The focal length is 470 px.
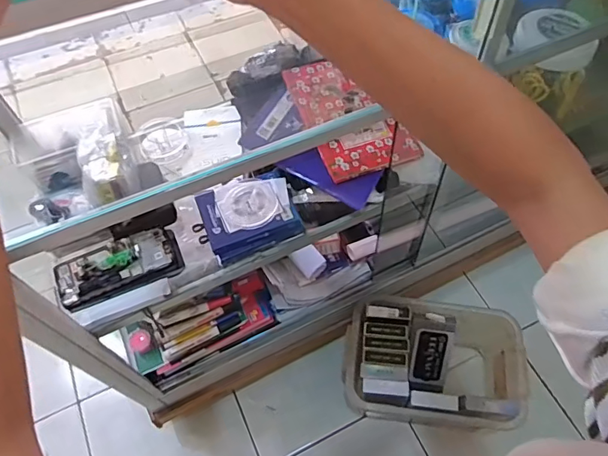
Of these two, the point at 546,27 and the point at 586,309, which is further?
the point at 546,27

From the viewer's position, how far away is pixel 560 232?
0.27 m

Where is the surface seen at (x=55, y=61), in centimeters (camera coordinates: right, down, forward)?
(-81.3, -54.7, 160.8)

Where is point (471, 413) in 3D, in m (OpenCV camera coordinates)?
(0.296, 0.326, 0.811)

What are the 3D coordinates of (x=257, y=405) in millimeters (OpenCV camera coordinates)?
(-95, 368, 986)

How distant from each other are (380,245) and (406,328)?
0.536 ft

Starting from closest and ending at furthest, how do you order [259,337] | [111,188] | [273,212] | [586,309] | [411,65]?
[586,309], [411,65], [111,188], [273,212], [259,337]

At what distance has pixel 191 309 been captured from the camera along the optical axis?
85.9 cm

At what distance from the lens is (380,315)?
89.7 centimetres

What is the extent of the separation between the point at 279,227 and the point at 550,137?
0.47 metres

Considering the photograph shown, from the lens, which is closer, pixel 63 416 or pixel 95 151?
pixel 95 151

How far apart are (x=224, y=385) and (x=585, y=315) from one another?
81.2cm

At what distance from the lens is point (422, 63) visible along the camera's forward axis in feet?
0.86

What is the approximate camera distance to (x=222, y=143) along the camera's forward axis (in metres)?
0.80

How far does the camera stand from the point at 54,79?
5.173ft

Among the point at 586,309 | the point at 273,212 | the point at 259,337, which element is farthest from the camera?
the point at 259,337

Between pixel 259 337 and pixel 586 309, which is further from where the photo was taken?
pixel 259 337

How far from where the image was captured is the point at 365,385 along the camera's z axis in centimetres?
83.7

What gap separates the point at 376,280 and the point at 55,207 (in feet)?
1.85

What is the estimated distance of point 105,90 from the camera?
5.145 ft

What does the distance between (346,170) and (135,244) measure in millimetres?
321

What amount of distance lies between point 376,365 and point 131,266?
0.46m

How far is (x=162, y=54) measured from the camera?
1621 millimetres
